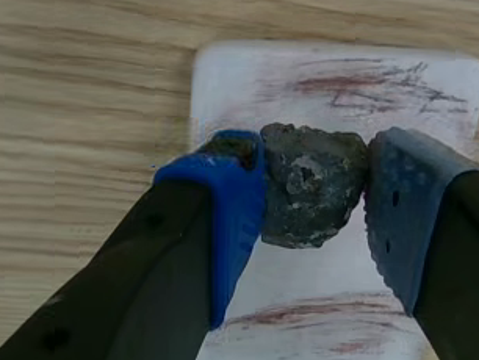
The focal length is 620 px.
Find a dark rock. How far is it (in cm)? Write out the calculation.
Position in the image: (315, 169)
Endpoints: (268, 186), (362, 186)
Size in pixels = 362 - 268 = 94 px
True size: about 2.2 cm
Depth = focal length * true size / size in pixels = 620 * 2.2 / 94 = 14.5 cm
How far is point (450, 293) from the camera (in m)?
0.12
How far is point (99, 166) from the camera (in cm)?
15.1
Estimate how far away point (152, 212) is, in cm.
10.6
